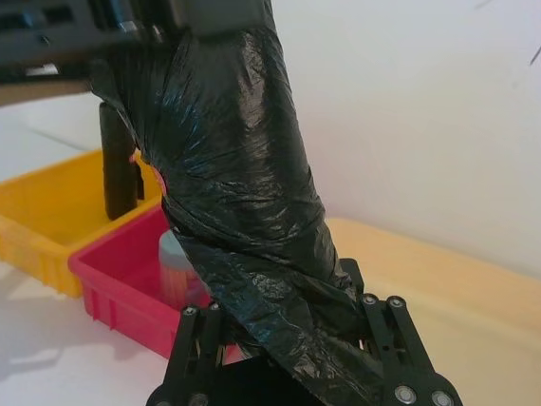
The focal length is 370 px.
distance camera the bag seen at (248, 186)
No need to be exact.
approx. 111 millimetres
Which is at a greater distance from the camera, the spot at (208, 370) or the spot at (401, 59)?
the spot at (401, 59)
The bag seen at (248, 186) is how far from the spot at (475, 278)? No need to be exact.
approx. 433 millimetres
